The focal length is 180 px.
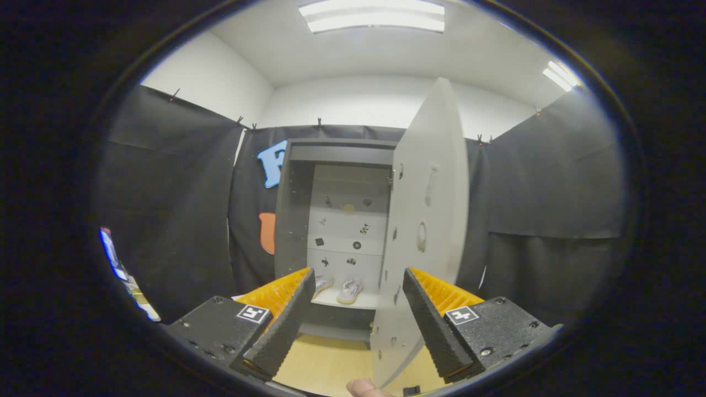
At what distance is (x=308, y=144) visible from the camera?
54.0 centimetres

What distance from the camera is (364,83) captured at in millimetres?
1349

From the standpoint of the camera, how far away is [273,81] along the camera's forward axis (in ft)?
4.87

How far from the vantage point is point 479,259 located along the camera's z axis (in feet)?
2.81

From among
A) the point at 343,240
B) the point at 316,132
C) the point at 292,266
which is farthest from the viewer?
the point at 316,132

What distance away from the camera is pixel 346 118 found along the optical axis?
1.29 metres

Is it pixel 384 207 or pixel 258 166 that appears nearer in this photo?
pixel 384 207

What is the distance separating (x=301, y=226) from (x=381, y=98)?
1350mm

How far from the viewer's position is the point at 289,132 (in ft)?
3.61

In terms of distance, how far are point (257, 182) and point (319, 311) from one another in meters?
0.98

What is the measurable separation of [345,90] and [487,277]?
6.844 feet

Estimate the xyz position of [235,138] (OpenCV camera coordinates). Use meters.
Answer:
(-0.902, -0.519, 0.990)

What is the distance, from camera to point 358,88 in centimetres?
134.6

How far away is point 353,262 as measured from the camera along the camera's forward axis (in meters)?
0.75

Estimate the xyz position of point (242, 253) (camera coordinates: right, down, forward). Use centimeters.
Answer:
(-79.9, 42.4, 97.9)

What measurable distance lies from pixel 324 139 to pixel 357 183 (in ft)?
1.04

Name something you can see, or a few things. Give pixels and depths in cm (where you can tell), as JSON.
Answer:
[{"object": "shoe cabinet", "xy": [336, 221], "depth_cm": 78.3}, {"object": "tan floor", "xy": [325, 360]}, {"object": "tall pale cabinet door", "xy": [424, 231]}]

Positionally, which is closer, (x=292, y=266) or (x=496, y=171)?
(x=292, y=266)
